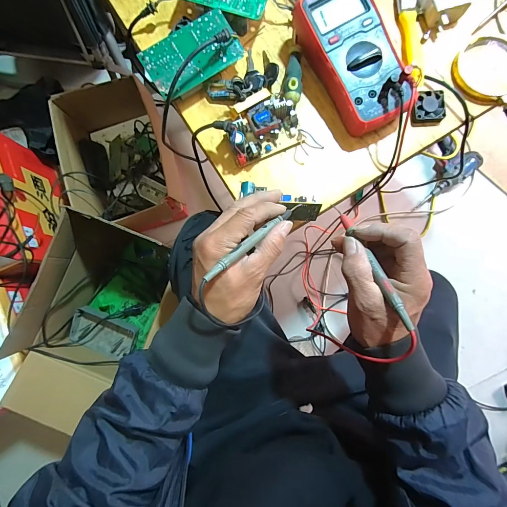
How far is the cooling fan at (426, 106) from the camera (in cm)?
39.6
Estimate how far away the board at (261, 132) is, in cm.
38.1
